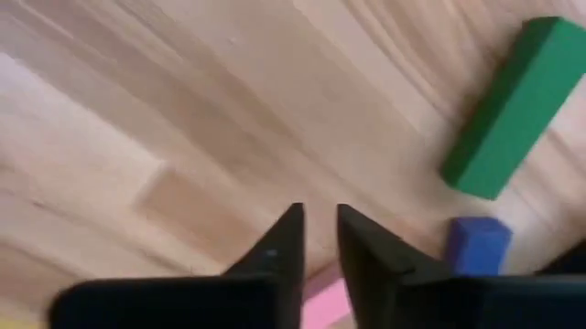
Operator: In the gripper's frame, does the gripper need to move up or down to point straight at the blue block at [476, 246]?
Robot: down
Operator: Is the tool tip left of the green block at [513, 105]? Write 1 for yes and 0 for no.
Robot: 1
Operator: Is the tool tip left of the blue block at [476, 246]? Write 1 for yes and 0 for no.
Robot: 1
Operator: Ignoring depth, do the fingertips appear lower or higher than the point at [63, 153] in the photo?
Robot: lower
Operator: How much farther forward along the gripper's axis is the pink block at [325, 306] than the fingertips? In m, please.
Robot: 0.041
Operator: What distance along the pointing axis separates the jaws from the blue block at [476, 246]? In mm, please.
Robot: 36
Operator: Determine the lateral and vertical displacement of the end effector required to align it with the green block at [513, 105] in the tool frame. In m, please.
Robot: right by 0.080; up by 0.035
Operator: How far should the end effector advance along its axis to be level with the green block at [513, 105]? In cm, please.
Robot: 3.0
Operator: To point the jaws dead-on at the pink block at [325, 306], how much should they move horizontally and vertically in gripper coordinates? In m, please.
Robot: right by 0.005; down by 0.086
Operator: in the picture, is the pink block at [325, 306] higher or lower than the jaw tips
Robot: lower
